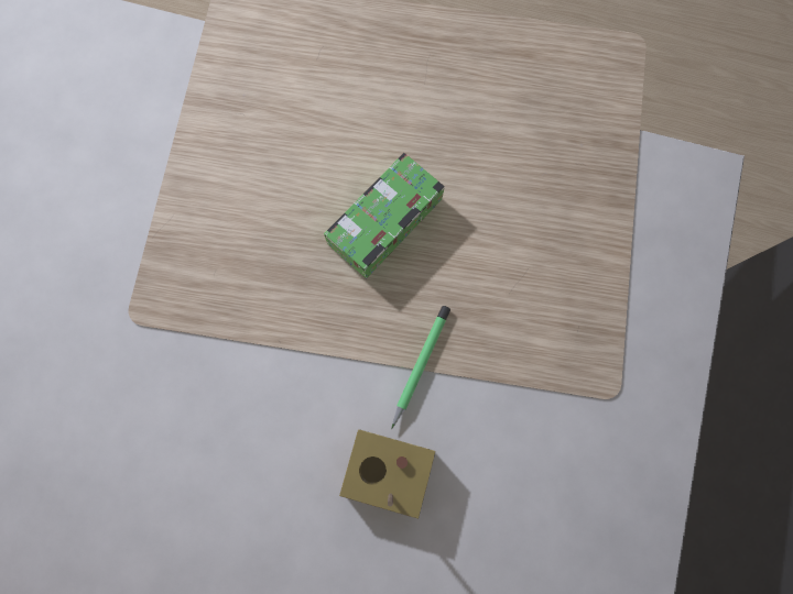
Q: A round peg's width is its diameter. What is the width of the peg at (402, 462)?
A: 0.4 in
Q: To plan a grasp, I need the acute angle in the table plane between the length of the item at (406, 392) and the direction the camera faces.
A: 24°
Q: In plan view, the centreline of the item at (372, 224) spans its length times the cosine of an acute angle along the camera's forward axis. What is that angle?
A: 41°
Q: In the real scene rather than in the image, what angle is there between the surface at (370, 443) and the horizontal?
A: 0°
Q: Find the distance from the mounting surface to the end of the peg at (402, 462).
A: 0.3 in
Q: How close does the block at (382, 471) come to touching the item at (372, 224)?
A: 5.8 in
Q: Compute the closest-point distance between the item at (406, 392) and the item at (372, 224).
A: 3.0 in
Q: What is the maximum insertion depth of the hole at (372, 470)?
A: 1.0 in
